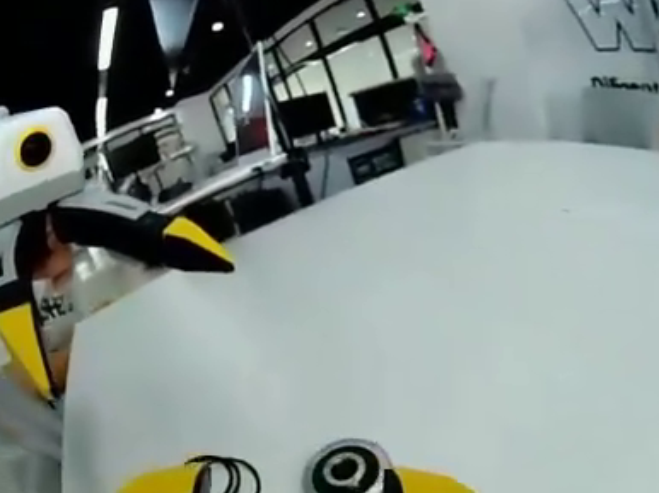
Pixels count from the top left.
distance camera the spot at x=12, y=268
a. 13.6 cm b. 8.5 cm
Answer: a
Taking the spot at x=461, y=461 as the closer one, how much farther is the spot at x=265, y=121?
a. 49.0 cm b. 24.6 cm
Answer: a
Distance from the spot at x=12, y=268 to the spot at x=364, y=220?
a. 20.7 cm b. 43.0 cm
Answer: b
